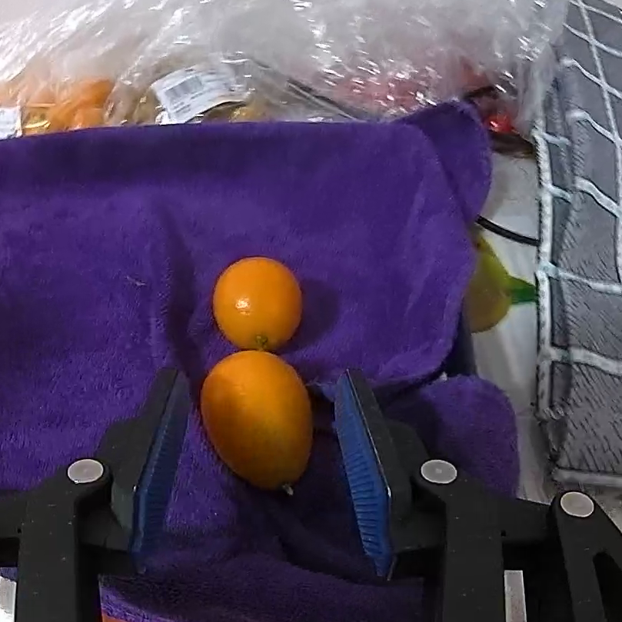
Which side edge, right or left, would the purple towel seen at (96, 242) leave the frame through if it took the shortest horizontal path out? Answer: left
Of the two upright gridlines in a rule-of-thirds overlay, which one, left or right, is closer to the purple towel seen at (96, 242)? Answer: left
